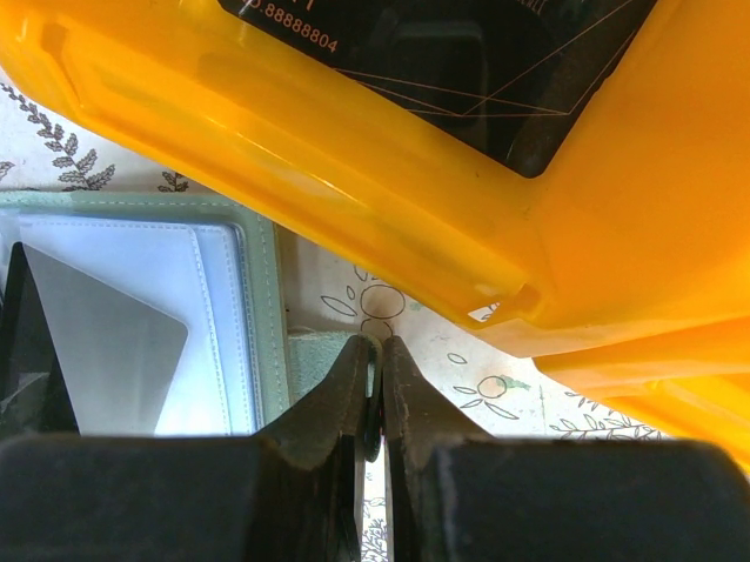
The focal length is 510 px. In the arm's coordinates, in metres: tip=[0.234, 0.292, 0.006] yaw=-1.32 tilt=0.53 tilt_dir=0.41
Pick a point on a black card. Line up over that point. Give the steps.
Black card: pixel (493, 65)
Where the gripper would land: (375, 348)
Error right in the picture ≈ 0.029 m
Error up in the picture ≈ 0.076 m
Picture right, in the arm's axes = (cos(yaw), sin(yaw)) = (cos(-1.32), sin(-1.32)) = (0.248, -0.969)
Picture up, in the arm's axes = (-sin(yaw), cos(yaw)) = (0.969, 0.248)
Move = error right · picture right + error up · picture up = 0.029 · (0.248, -0.969) + 0.076 · (0.969, 0.248) = (0.081, -0.009) m
New position = tip + move = (0.234, 0.292) + (0.081, -0.009) = (0.315, 0.283) m
Length of the move = √(0.081² + (-0.009)²) = 0.081 m
Lined up already (within 0.02 m)? 0.081 ≥ 0.02, so no
